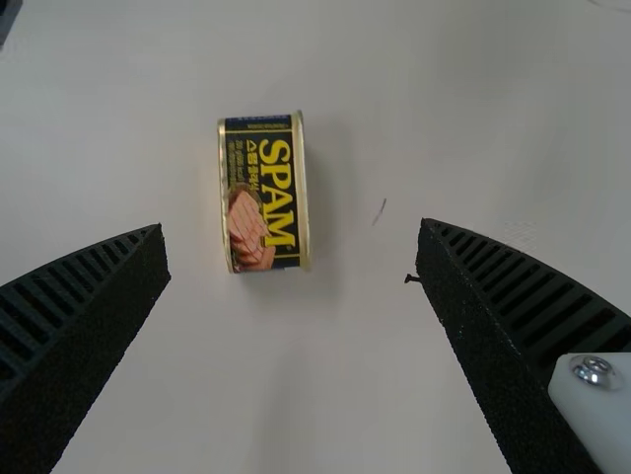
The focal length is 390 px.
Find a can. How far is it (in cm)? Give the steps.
Position in the image: (261, 148)
Edges: (259, 117), (267, 269)
Size in the image = sqrt((267 - 259)^2 + (269 - 117)^2) = 152 px
Physical size ≈ 9.1 cm
Distance = focal length * physical size / size in the image = 390 * 9.1 / 152 = 23.3 cm
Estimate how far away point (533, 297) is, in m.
0.077
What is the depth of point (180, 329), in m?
0.264
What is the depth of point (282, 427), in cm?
26.7
